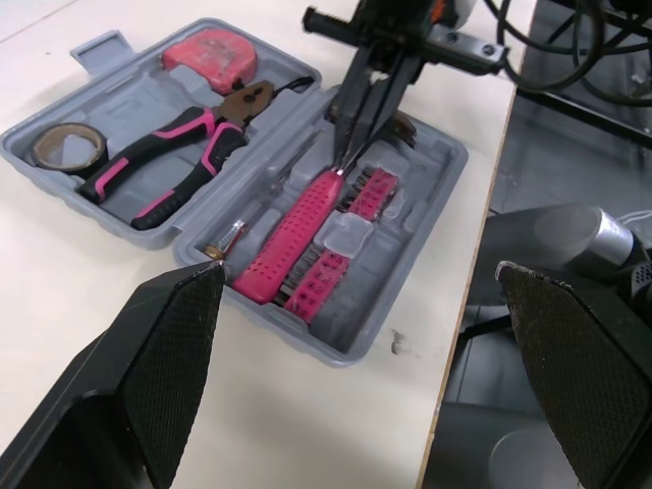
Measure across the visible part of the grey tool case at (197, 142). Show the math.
True size ≈ 16.4 cm
Opposite edges: (91, 76), (293, 201)
Size in the image = √((293 − 91)² + (201 − 76)²) = 238 px
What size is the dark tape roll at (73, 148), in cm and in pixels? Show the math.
True size ≈ 4.4 cm
Opposite edges: (36, 139), (107, 157)
Size in the image = √((107 − 36)² + (157 − 139)²) = 73 px
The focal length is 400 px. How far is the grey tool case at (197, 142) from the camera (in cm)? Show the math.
Distance from the camera = focal length × true size ÷ size in the image = 400 × 16.4 ÷ 238 = 27.6 cm
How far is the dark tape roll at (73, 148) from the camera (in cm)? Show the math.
Distance from the camera = focal length × true size ÷ size in the image = 400 × 4.4 ÷ 73 = 24.1 cm
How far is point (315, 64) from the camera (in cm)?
35.8
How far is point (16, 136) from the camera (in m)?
0.24
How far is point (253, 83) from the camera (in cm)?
31.9
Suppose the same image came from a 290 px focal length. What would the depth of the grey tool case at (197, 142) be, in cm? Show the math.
Distance from the camera = focal length × true size ÷ size in the image = 290 × 16.4 ÷ 238 = 20.0 cm
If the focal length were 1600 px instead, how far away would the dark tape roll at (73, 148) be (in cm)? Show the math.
Distance from the camera = focal length × true size ÷ size in the image = 1600 × 4.4 ÷ 73 = 96.4 cm
